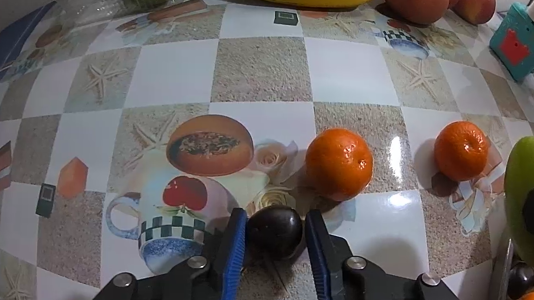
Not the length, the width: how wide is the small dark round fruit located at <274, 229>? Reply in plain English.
Width-wise, the small dark round fruit located at <274, 229> comes in at 2.6 centimeters.
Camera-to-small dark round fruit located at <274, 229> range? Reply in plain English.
In this image, the depth of the small dark round fruit located at <274, 229> is roughly 11.2 centimeters.
